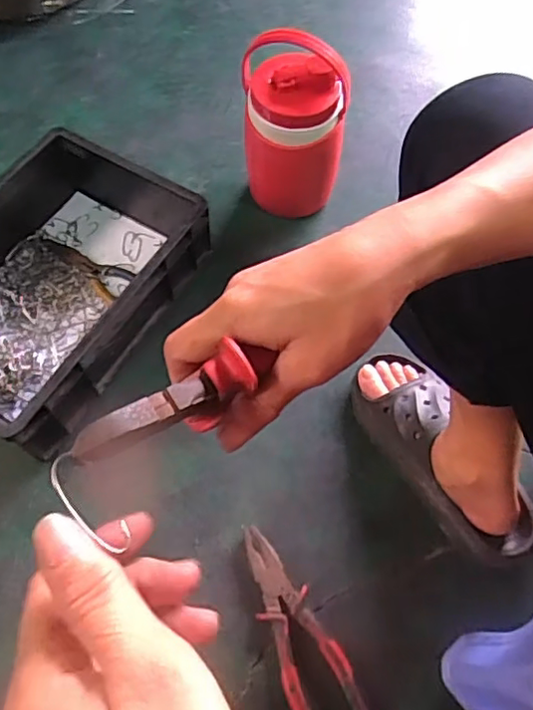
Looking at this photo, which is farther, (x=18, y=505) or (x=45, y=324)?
(x=45, y=324)

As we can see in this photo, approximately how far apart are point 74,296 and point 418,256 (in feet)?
1.975

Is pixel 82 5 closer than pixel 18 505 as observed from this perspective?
No

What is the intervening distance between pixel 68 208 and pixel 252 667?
0.605m

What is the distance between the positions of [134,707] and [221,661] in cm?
47.1

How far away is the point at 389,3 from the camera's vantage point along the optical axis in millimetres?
1037

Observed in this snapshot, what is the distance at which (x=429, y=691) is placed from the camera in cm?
59.8

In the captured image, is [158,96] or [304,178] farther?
[158,96]

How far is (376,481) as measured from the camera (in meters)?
0.681

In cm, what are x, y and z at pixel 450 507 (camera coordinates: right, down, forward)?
(18.3, 14.5, 61.3)

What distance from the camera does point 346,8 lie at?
1037mm

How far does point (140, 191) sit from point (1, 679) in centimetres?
56.7

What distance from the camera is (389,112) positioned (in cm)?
89.3

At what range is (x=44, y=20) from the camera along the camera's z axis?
0.987 meters

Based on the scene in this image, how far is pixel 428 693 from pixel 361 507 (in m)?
0.170

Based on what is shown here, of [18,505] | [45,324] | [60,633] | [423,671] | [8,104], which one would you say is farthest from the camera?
[8,104]

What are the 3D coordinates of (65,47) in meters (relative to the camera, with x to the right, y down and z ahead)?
(-0.363, -0.555, 0.982)

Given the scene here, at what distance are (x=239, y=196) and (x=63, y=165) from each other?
0.254 m

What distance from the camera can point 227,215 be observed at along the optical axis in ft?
2.790

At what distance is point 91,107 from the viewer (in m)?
0.944

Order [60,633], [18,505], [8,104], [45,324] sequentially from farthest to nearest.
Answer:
[8,104], [45,324], [18,505], [60,633]

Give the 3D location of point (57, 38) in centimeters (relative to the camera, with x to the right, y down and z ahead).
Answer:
(-37.9, -57.3, 98.3)

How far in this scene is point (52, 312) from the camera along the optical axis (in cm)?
75.0
